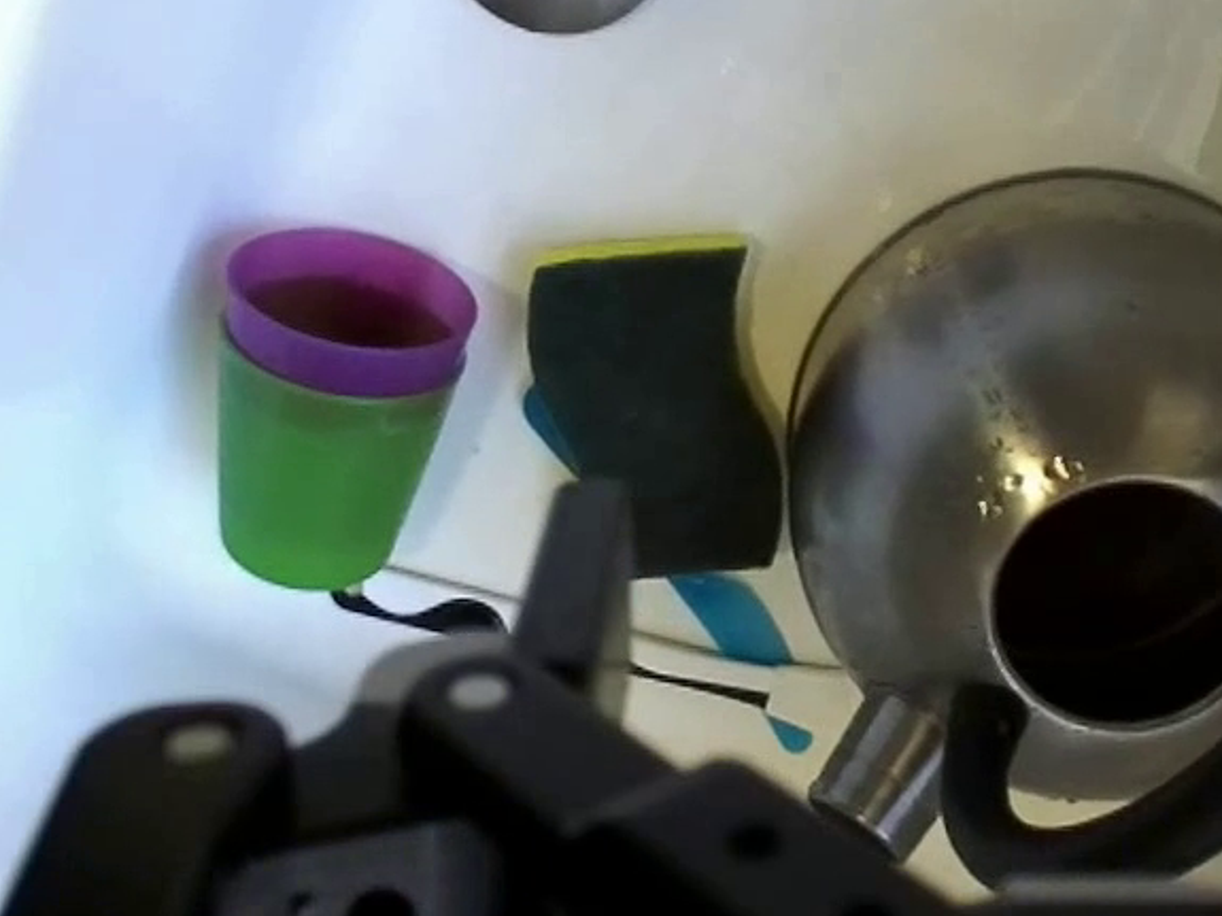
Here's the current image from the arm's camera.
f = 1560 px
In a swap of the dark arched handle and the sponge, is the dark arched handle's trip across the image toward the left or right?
Left
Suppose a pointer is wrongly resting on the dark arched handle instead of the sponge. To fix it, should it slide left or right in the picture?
Left
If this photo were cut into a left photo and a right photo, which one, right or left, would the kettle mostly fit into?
Right
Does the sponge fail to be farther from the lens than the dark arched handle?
No
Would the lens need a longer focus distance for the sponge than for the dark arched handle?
Yes
